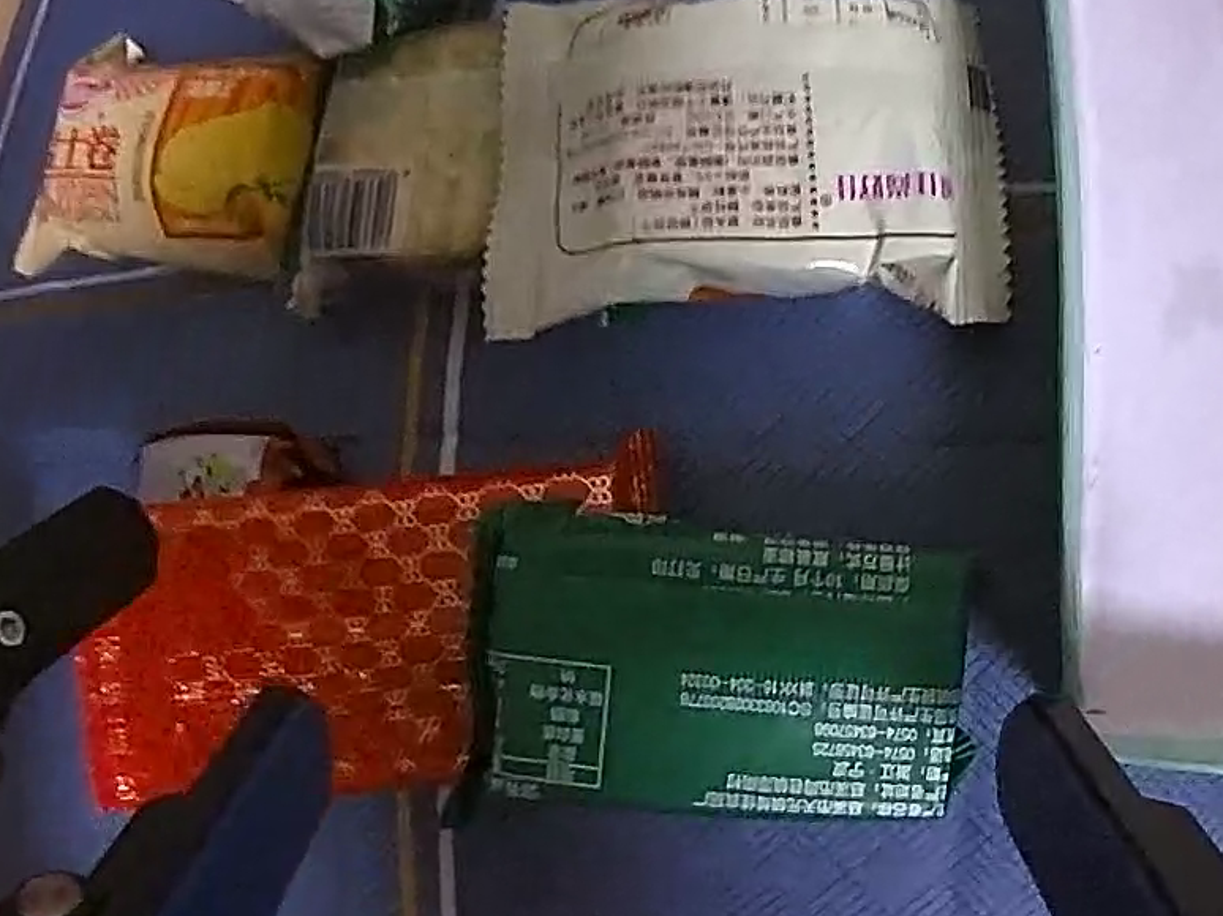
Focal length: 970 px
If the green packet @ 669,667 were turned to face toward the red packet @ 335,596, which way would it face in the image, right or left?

left

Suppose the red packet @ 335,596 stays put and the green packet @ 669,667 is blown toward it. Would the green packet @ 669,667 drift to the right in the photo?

no

